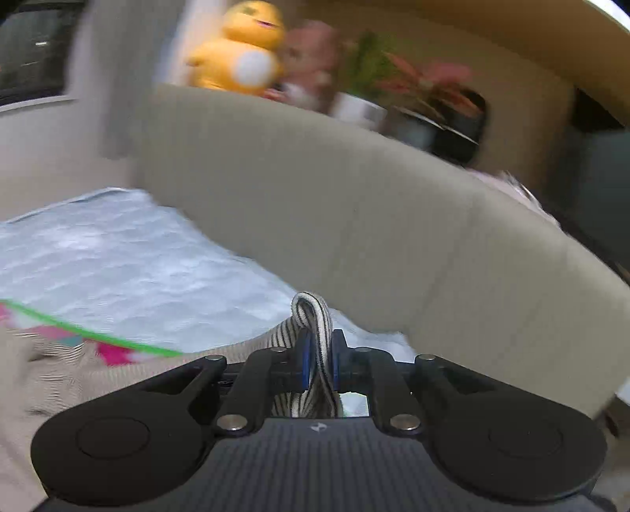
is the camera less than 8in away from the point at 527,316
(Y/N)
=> N
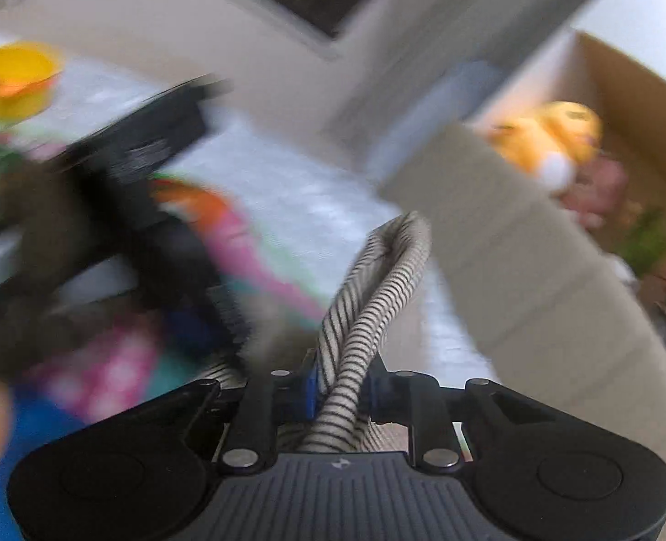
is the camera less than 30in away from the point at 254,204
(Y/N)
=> Y
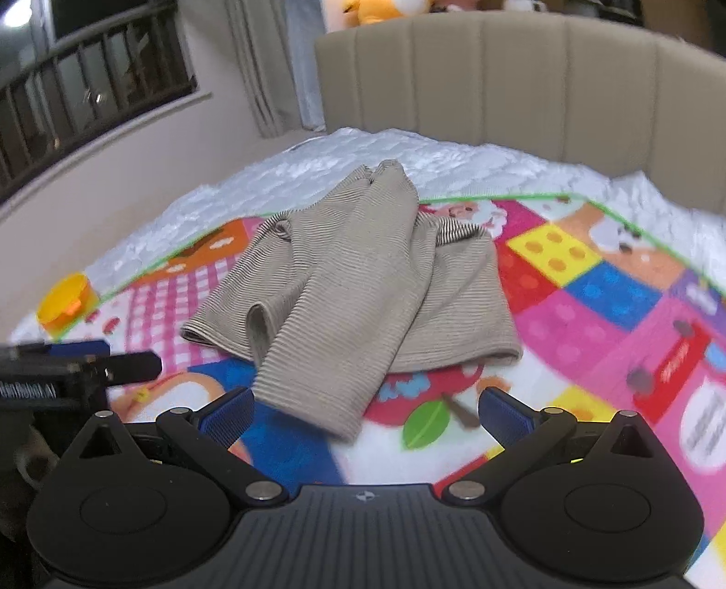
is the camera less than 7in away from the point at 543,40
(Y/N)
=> N
